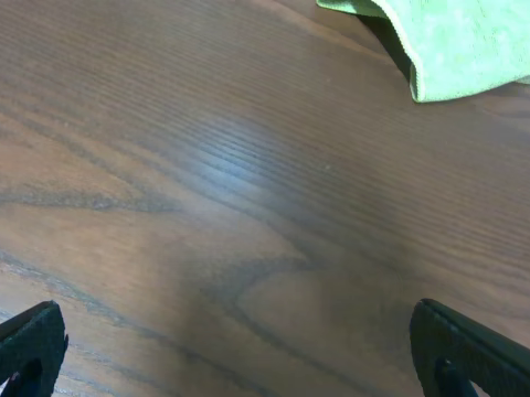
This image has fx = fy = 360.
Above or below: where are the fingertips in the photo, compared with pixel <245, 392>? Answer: The fingertips appear above pixel <245, 392> in the photo.
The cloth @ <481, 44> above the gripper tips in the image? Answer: Yes.
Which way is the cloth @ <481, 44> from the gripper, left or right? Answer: Confirmed: right.
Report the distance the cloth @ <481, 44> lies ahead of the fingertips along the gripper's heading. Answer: Estimated 22.5 centimeters.
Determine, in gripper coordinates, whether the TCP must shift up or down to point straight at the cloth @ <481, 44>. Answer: Move the gripper up.
